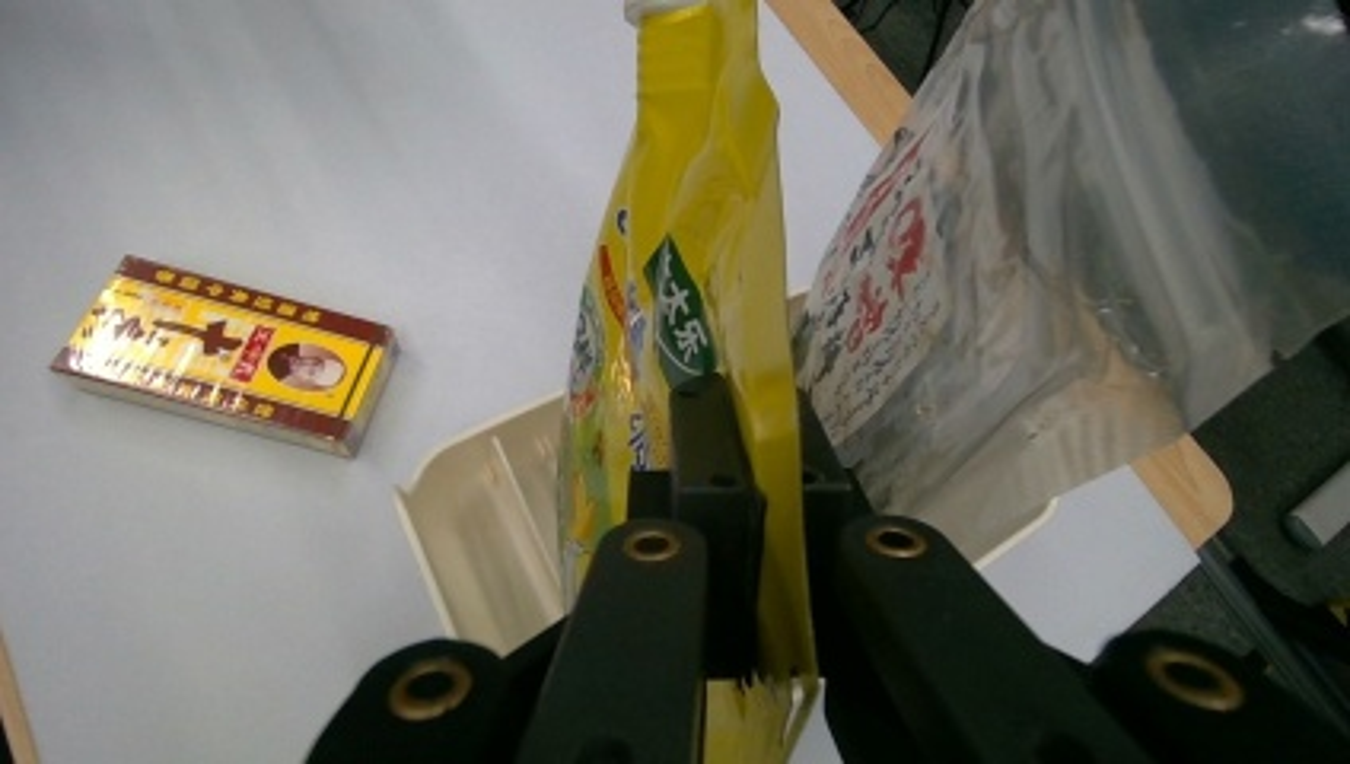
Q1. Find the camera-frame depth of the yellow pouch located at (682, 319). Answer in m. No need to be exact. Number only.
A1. 0.12

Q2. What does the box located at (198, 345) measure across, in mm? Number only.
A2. 61

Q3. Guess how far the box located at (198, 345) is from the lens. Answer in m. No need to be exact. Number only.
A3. 0.30

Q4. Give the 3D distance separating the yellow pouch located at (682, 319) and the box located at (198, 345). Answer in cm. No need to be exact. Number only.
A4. 28

